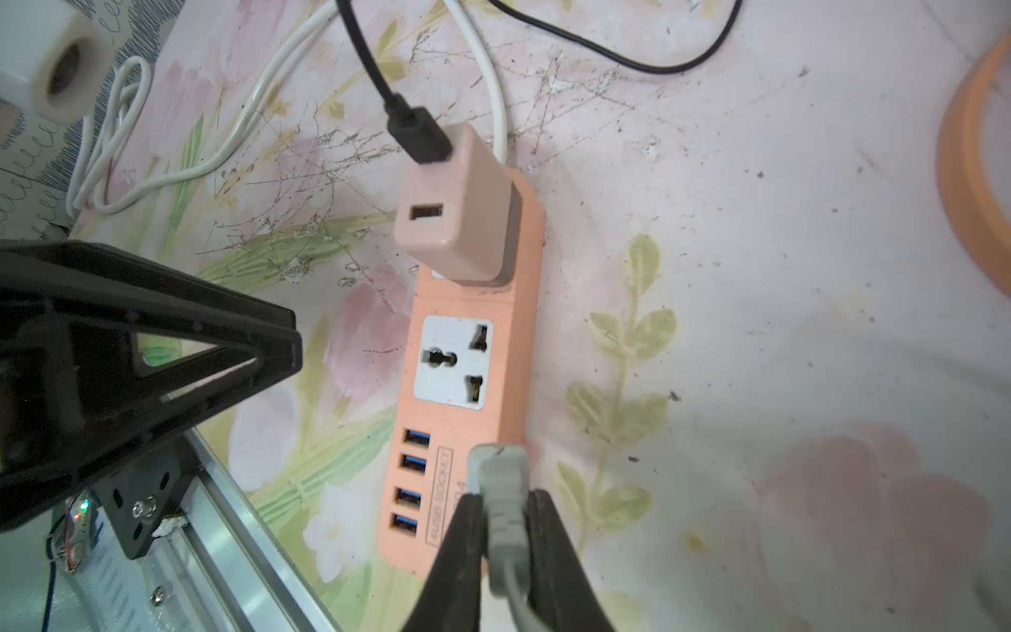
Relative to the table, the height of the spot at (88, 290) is 115 millimeters.
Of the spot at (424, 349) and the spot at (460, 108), the spot at (460, 108) is lower.
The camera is 163 millimeters above the table.
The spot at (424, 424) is 30 millimeters above the table.
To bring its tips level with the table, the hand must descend 66 millimeters.
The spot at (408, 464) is 28 millimeters above the table.
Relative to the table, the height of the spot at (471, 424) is 30 millimeters.
